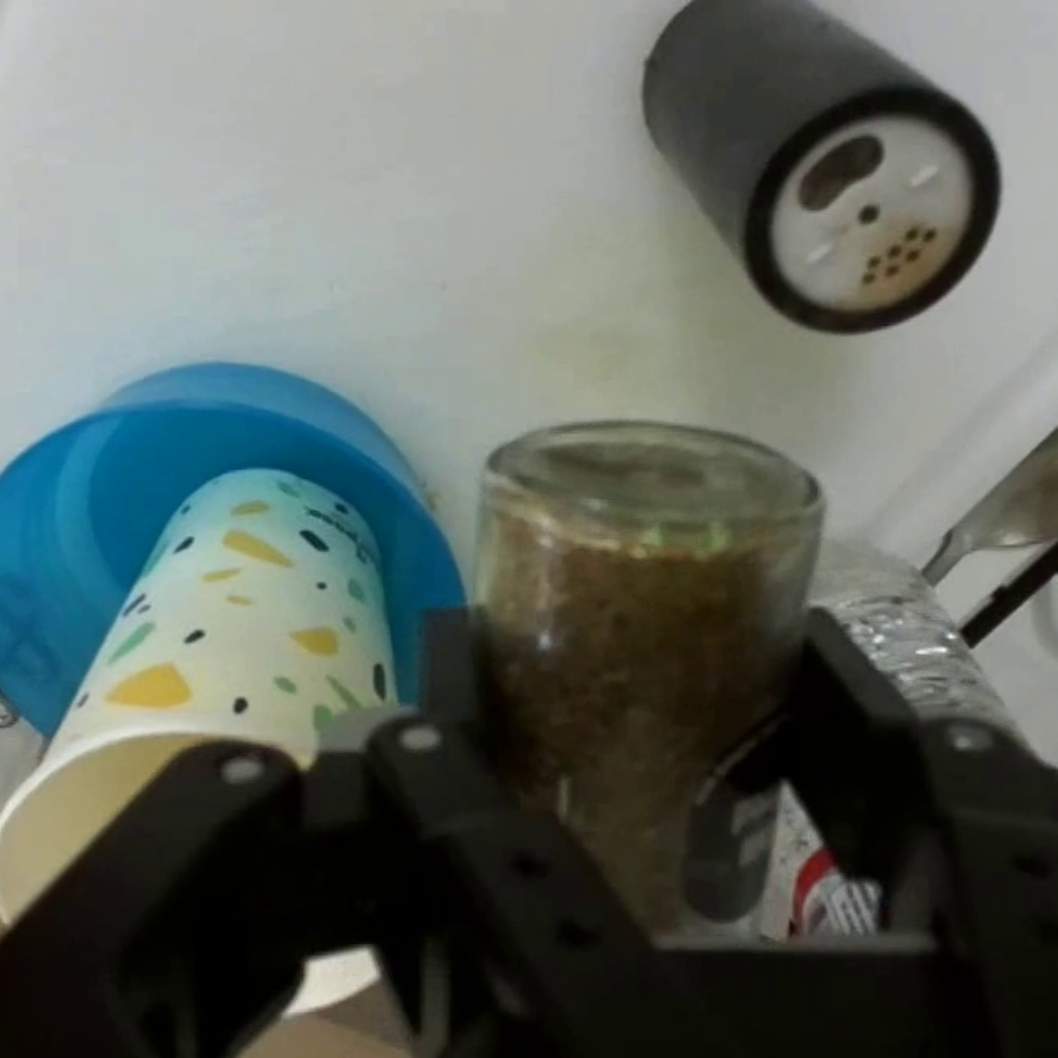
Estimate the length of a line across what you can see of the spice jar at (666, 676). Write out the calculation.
Actual size ≈ 3.6 cm
Endpoints: (484, 634), (775, 701)
Size in pixels = sqrt((775 - 484)^2 + (701 - 634)^2) = 299 px
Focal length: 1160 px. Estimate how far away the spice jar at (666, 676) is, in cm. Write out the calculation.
Distance from the camera = focal length * actual size / size in pixels = 1160 * 3.6 / 299 = 14.0 cm
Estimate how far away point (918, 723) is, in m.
0.131
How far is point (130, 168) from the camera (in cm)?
26.3
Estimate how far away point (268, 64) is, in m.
0.249
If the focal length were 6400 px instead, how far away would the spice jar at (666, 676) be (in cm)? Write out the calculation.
Distance from the camera = focal length * actual size / size in pixels = 6400 * 3.6 / 299 = 77.1 cm
